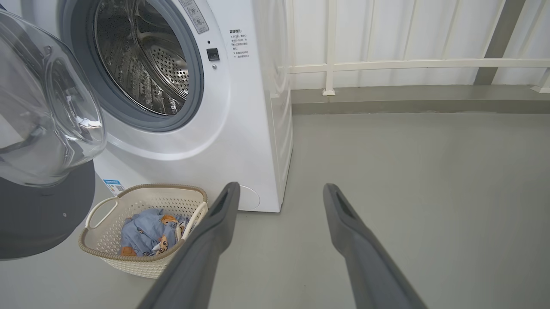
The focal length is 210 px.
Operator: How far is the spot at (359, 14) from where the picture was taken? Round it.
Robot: ~101 cm
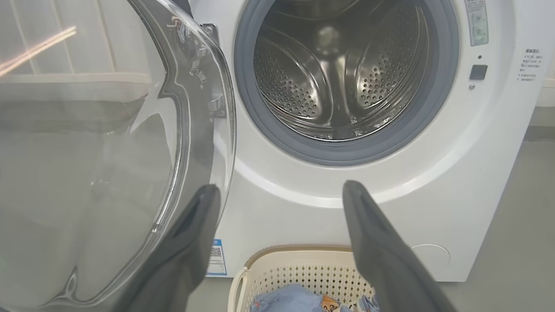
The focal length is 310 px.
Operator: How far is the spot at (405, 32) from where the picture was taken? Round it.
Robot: ~44 cm
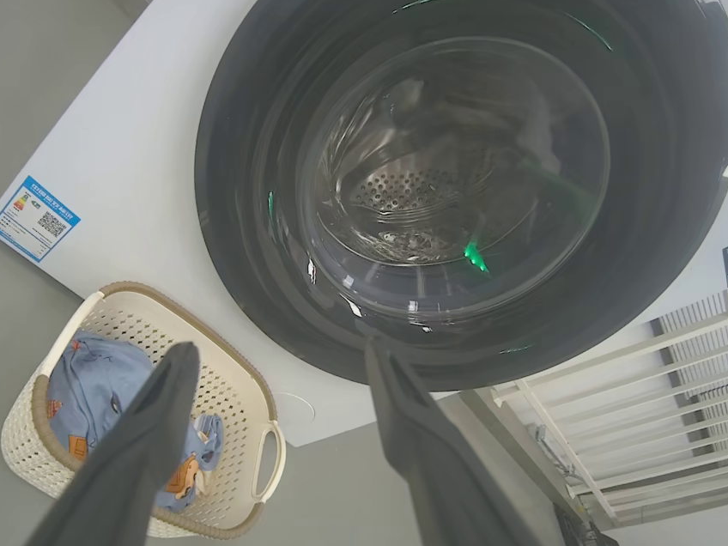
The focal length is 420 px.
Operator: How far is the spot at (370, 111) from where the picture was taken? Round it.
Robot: ~41 cm
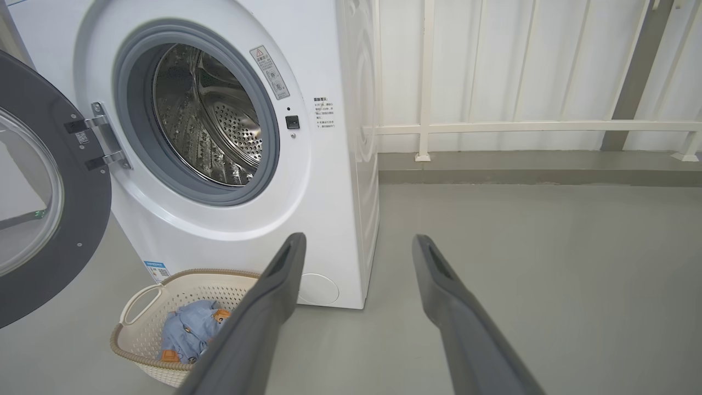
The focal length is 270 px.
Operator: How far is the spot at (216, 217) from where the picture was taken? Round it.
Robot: ~59 cm
